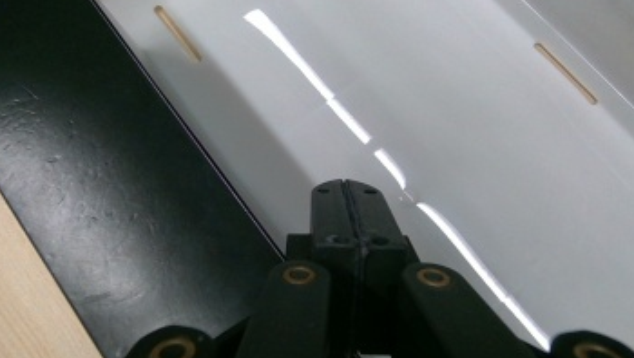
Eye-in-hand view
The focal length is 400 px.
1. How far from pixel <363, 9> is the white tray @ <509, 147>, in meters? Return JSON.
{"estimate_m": 0.086}
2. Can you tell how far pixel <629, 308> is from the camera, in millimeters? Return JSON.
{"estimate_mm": 149}
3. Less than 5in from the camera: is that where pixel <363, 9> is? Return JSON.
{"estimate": false}
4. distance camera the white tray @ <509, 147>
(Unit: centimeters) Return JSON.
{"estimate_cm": 16.2}
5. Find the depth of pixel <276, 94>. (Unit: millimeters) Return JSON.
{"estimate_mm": 167}
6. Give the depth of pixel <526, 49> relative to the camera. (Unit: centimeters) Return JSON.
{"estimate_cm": 17.1}
